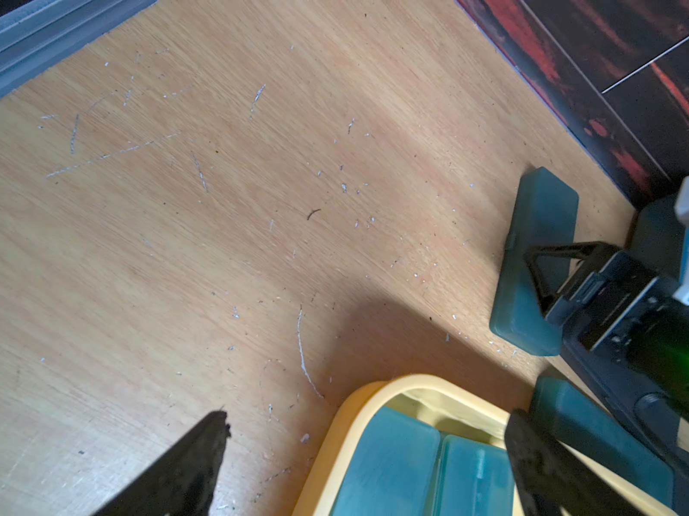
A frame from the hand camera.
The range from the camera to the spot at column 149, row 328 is 20.1 centimetres.
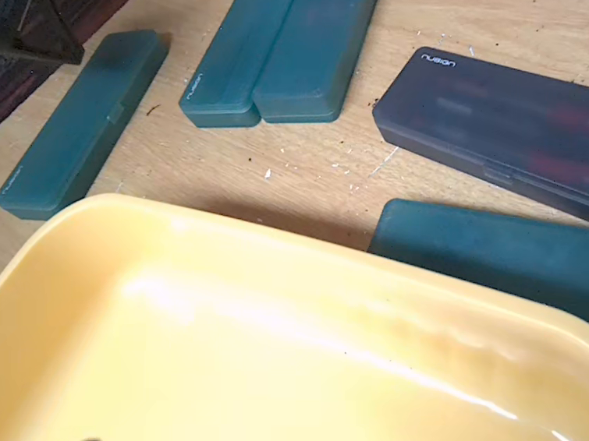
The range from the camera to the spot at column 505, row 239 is 26.5 centimetres.
